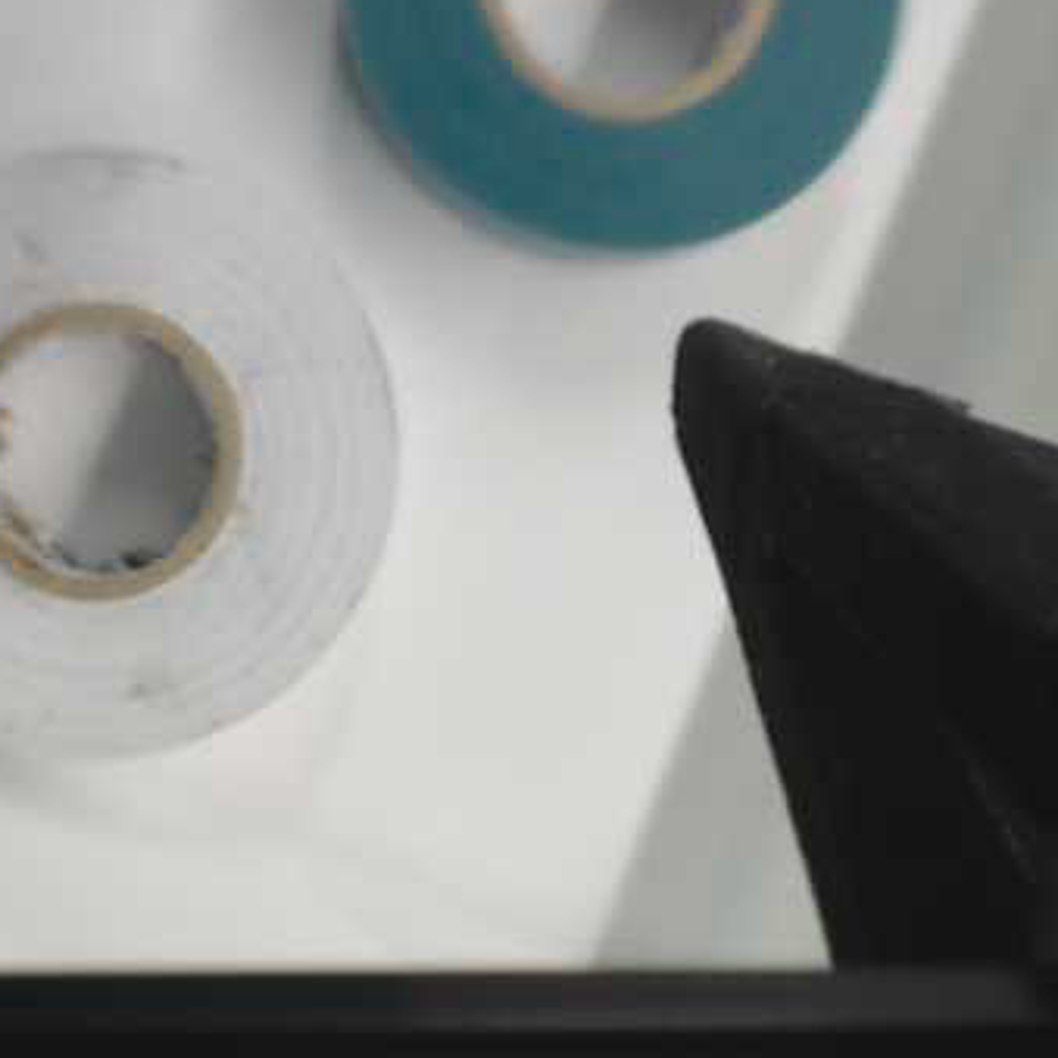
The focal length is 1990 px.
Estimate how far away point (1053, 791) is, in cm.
10.0
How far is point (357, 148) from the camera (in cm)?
26.5
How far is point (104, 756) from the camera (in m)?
0.26
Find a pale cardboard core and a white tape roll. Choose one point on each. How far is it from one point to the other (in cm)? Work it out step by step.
Pale cardboard core: at (101, 432), depth: about 26.5 cm
White tape roll: at (120, 588), depth: about 25.7 cm
Difference across the image: about 2.0 cm
Depth difference = 26.5 - 25.7 = 0.8 cm
Total distance = sqrt(difference across the image^2 + depth difference^2) = sqrt(2.0^2 + 0.8^2) = 2.2 cm
